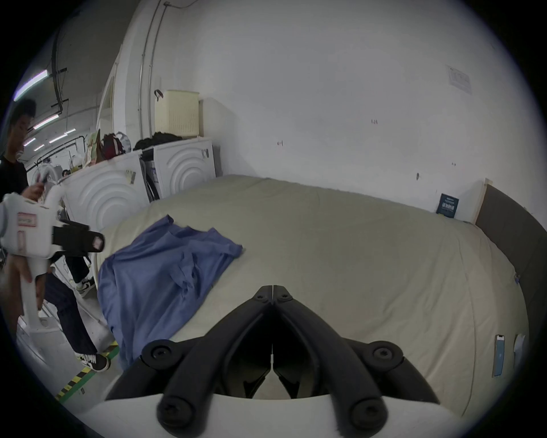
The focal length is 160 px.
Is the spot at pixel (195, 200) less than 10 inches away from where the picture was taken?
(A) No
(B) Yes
(A) No
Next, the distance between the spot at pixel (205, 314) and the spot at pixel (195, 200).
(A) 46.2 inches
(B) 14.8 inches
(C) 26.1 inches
(C) 26.1 inches
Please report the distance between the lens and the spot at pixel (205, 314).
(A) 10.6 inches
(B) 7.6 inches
(A) 10.6 inches
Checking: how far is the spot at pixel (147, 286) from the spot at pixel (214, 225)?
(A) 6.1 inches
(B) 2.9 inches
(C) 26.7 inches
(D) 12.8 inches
(D) 12.8 inches
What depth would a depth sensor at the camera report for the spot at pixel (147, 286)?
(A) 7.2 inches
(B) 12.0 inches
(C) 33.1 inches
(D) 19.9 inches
(B) 12.0 inches
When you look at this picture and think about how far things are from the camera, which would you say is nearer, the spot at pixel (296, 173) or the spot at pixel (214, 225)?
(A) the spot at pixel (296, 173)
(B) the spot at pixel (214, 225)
(B) the spot at pixel (214, 225)
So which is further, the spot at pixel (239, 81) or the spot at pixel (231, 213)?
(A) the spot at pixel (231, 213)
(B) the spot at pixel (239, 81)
(B) the spot at pixel (239, 81)
